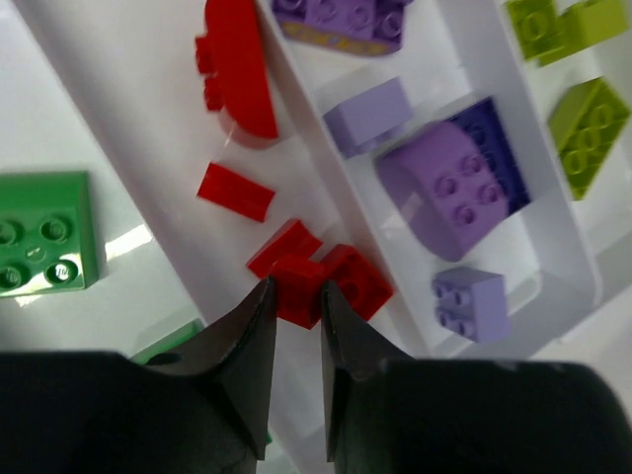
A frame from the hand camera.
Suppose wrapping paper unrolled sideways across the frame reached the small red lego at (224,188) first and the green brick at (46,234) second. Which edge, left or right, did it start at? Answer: Right.
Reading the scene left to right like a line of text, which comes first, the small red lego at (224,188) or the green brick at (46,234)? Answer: The green brick.
